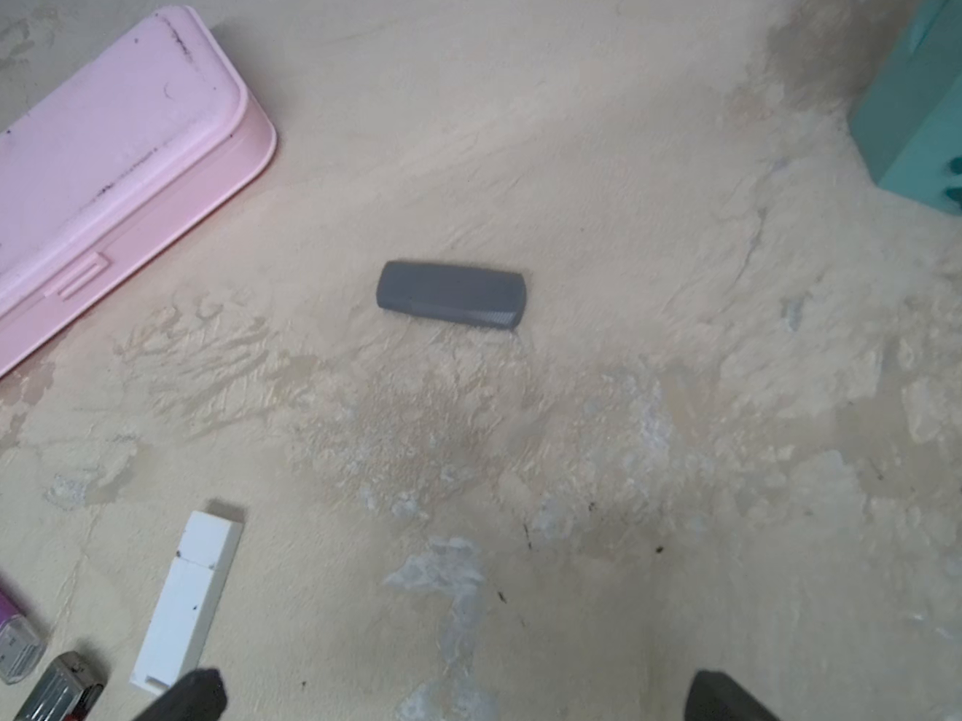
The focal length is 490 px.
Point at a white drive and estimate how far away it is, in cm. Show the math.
Pixel: (190, 600)
Opposite edges: (160, 595), (214, 614)
Apparent size = √((214 − 160)² + (614 − 595)²) = 57 px
True size ≈ 2.0 cm
Distance from the camera = focal length × true size ÷ apparent size = 490 × 2.0 ÷ 57 = 17.2 cm
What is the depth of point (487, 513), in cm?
16.0
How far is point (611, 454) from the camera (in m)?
0.156
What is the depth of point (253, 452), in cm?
18.7
